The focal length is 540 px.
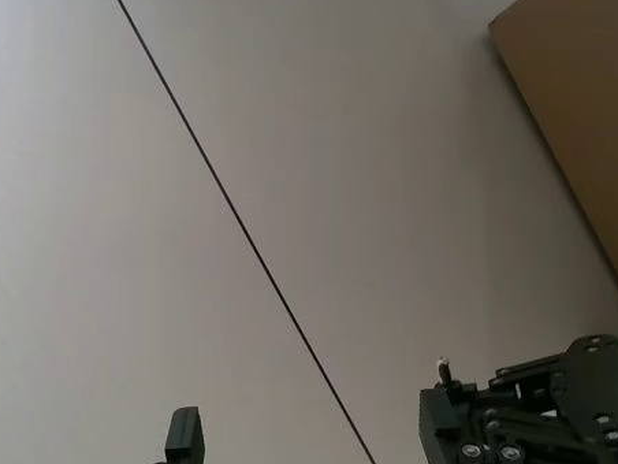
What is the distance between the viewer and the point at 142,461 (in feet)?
1.494

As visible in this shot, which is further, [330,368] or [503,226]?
[503,226]

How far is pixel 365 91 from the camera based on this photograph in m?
0.731

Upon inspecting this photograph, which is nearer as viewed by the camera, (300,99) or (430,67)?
(300,99)

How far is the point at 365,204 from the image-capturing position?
2.224 ft

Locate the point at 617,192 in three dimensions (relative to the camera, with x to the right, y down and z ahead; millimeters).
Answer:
(470, -60, 836)

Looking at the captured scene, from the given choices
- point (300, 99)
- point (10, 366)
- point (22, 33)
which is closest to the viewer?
point (10, 366)

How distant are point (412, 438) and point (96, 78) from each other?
0.518m

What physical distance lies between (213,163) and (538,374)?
0.429 metres

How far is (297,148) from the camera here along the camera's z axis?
645mm

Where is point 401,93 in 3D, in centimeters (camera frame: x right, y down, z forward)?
(13.0, -19.5, 76.7)

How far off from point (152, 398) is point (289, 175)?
0.948 ft

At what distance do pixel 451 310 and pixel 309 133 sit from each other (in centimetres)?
29.1

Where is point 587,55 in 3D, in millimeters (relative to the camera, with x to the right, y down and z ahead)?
(401, -254, 790)

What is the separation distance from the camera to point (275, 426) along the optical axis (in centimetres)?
53.0

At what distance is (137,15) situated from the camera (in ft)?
1.904

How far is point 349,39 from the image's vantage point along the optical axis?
2.421 ft

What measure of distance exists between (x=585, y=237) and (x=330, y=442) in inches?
23.69

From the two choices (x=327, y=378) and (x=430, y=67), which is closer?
(x=327, y=378)

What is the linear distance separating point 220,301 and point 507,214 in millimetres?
488

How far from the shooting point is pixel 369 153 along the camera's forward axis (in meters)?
0.706

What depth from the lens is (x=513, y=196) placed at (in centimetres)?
83.9

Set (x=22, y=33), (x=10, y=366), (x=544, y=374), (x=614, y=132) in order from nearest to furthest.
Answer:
(x=544, y=374) → (x=10, y=366) → (x=22, y=33) → (x=614, y=132)
